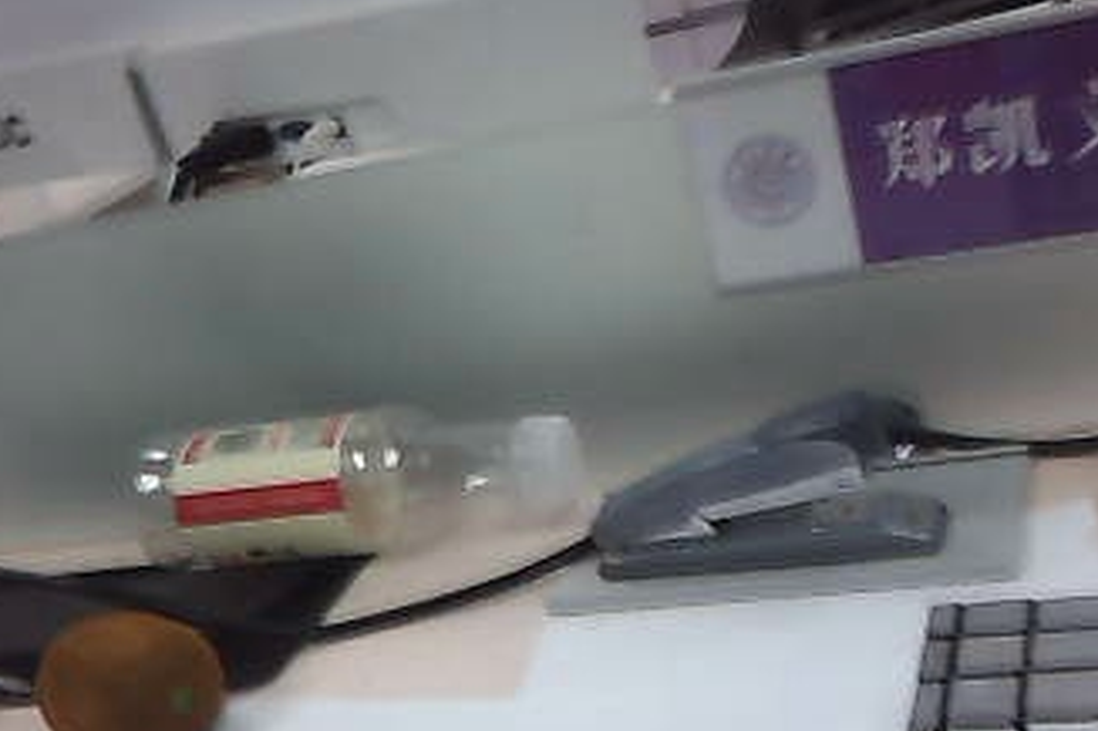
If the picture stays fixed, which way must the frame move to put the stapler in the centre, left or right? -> right
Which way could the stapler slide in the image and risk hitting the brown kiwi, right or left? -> left
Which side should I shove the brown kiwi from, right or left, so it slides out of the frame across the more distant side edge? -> left
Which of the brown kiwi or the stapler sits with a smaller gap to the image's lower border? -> the brown kiwi
